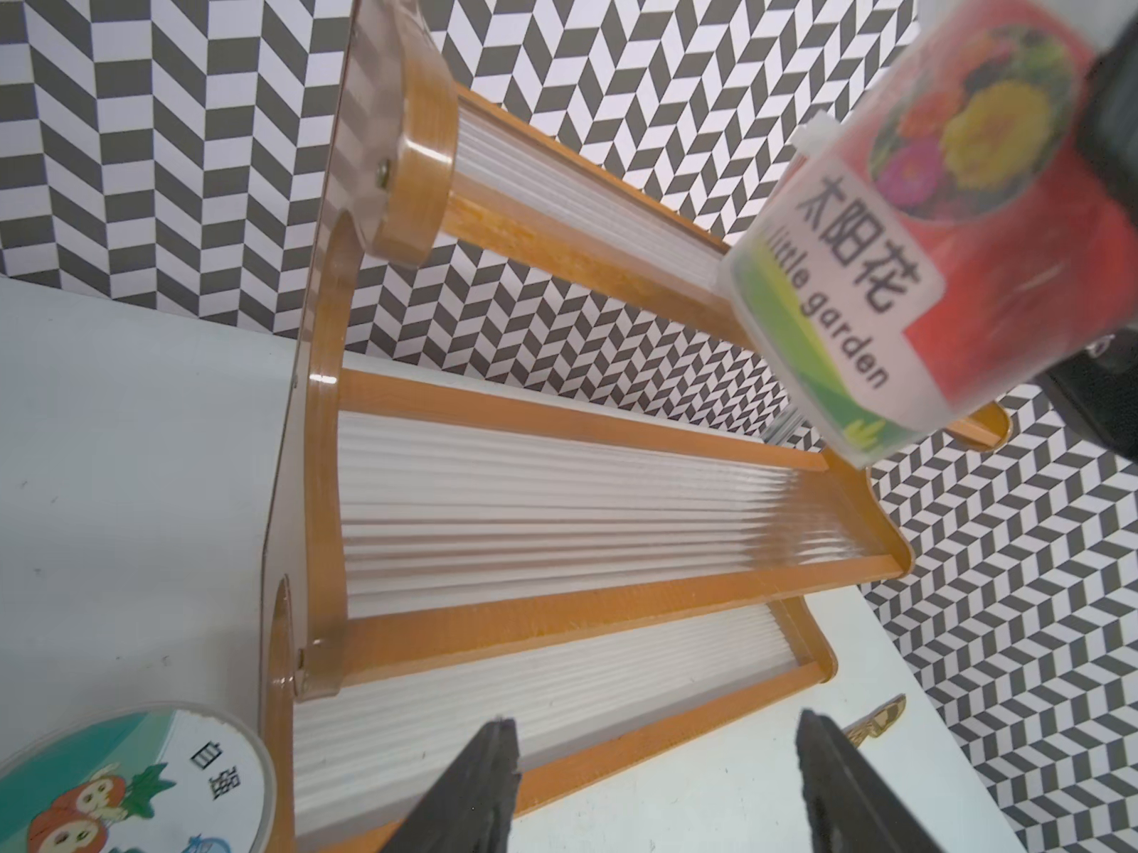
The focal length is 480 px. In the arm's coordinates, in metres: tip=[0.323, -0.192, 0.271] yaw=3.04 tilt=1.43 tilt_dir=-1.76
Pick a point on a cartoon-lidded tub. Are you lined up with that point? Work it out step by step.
Cartoon-lidded tub: at (109, 790)
Where the gripper would land if lowered vertically: below the picture
Error right in the picture ~ -0.107 m
Error up in the picture ~ 0.021 m
Picture right, in the arm's axes = (cos(yaw), sin(yaw)) = (cos(3.04), sin(3.04)) = (-0.995, 0.101)
Picture up, in the arm's axes = (-sin(yaw), cos(yaw)) = (-0.101, -0.995)
Move = error right * picture right + error up * picture up = -0.107 * (-0.995, 0.101) + 0.021 * (-0.101, -0.995) = (0.104, -0.032) m
New position = tip + move = (0.323, -0.192) + (0.104, -0.032) = (0.427, -0.224) m
Distance to move = sqrt(0.104**2 + (-0.032)**2) = 0.109 m
Lined up (within 0.02 m)? 0.109 >= 0.02, so no
